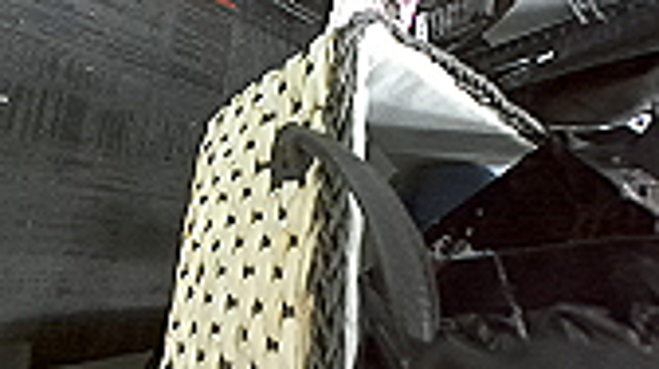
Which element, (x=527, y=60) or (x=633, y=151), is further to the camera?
(x=527, y=60)

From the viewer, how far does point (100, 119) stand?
64.5 cm

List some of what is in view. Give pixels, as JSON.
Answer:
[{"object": "dark handle", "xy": [394, 237]}]

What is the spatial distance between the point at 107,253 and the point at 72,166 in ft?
0.545

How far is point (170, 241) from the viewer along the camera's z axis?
2.361 feet

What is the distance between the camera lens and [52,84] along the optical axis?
60.1 centimetres

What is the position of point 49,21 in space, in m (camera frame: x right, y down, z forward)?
(-0.475, -0.298, 0.601)

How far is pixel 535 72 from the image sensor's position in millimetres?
959

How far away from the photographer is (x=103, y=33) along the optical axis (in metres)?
0.653

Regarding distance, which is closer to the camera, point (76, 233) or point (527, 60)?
point (76, 233)

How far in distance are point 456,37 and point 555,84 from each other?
370 mm

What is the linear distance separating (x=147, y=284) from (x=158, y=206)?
156 millimetres

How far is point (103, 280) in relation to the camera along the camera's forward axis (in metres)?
0.642

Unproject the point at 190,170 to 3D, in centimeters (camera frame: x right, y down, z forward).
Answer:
(-28.6, -5.0, 74.7)

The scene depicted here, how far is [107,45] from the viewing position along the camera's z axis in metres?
0.658

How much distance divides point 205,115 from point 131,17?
22.8 centimetres

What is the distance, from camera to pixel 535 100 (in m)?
0.997

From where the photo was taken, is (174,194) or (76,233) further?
(174,194)
